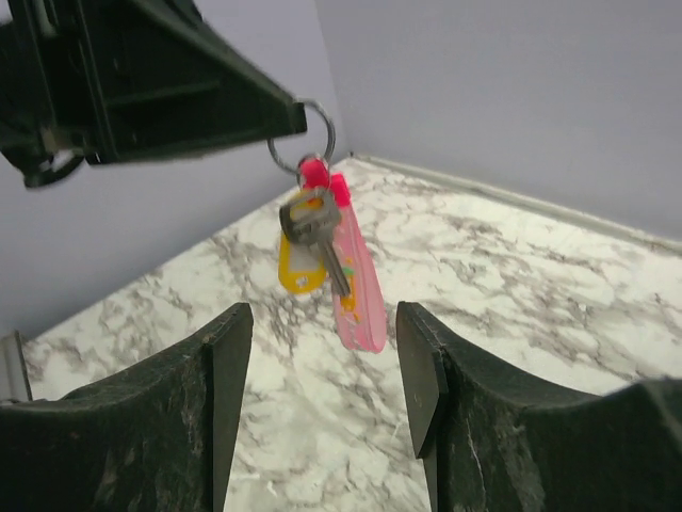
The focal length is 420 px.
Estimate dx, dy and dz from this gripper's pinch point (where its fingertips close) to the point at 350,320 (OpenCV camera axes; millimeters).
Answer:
(10, 11, 51)

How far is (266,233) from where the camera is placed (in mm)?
768

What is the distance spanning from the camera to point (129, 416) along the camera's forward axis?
6.1cm

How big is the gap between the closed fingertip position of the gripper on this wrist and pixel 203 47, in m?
0.113

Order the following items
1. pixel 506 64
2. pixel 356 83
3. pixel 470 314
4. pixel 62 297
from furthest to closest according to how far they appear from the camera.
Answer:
pixel 356 83
pixel 62 297
pixel 506 64
pixel 470 314

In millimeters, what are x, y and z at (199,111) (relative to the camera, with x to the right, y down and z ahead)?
(-59, -60, 171)

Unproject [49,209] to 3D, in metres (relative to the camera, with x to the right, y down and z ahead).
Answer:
(-0.463, -0.076, 0.655)

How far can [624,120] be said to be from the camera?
0.521 meters

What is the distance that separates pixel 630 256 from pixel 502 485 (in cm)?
58.7

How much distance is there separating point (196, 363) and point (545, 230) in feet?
2.016

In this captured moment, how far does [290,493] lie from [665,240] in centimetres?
55.4

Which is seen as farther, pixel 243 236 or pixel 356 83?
pixel 356 83

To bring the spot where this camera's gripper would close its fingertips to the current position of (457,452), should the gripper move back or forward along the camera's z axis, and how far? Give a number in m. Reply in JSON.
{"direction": "back", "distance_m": 0.072}

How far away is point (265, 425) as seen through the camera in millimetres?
454

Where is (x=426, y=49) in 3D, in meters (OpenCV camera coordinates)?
(0.138, -0.343, 0.687)

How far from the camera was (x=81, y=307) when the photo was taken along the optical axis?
0.736m

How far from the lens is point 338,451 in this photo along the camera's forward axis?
0.414 m

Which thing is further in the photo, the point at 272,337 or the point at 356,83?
the point at 356,83

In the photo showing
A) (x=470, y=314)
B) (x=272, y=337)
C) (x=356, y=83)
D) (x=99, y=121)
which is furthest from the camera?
(x=356, y=83)

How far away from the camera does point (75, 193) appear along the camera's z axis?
2.195ft

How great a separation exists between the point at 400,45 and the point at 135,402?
778mm

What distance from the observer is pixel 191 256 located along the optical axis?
2.491ft

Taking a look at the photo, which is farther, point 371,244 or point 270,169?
point 270,169

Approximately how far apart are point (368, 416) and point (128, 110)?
1.198ft

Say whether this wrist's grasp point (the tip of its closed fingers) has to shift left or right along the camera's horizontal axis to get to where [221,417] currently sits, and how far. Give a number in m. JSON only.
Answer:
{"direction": "left", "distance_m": 0.025}

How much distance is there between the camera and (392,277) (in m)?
0.600

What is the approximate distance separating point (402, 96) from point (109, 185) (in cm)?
54.2
